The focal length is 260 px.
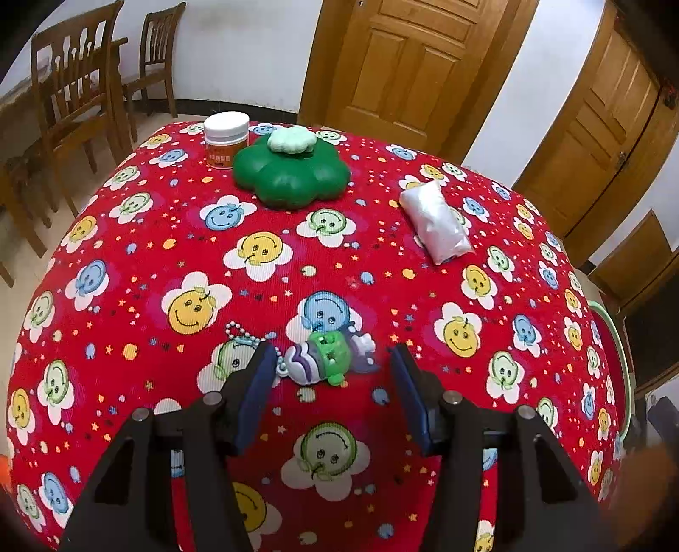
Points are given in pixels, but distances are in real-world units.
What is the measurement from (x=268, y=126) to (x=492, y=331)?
0.983ft

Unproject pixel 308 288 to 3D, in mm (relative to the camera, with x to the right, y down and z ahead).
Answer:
(-16, 4, 148)

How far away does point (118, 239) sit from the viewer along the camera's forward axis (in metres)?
0.134

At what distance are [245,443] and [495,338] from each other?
0.536 ft

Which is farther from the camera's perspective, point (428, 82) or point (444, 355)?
point (428, 82)

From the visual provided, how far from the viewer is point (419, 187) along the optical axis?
193mm

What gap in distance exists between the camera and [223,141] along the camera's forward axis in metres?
0.177

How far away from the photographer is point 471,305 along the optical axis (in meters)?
0.165

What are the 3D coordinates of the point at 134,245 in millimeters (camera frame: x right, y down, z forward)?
(-135, -24, 135)

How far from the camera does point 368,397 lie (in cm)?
11.8

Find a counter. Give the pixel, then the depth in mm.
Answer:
[140,255], 133 mm

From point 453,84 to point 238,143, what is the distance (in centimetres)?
150.4

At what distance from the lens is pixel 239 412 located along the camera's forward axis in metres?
0.070

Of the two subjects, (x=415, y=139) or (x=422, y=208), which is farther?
(x=415, y=139)

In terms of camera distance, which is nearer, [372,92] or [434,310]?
[434,310]

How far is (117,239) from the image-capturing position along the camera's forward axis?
13.4cm

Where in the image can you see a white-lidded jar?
[226, 138]

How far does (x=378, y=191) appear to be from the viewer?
0.707 ft

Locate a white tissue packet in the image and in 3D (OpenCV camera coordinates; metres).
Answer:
[435,221], at (0.070, -0.042, 0.171)

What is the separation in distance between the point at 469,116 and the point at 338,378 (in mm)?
1468

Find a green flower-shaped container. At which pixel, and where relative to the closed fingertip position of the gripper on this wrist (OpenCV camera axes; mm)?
(293, 178), offset (-30, -107, 42)
